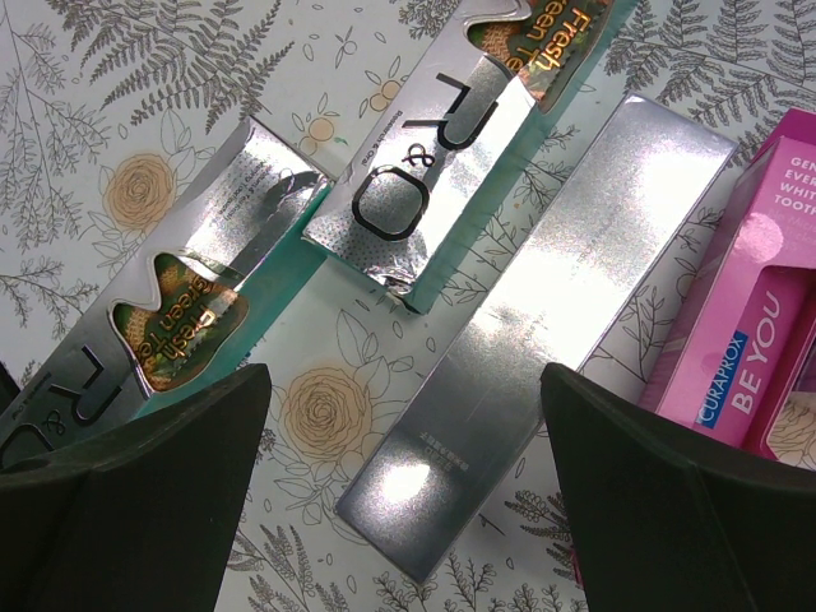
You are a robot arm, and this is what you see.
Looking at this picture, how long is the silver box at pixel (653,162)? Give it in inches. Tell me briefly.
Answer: Best guess, 6.5 inches.
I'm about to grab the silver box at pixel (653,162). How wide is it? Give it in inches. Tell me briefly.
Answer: 1.4 inches or so.
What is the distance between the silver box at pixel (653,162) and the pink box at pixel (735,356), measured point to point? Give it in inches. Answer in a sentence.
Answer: That's roughly 2.6 inches.
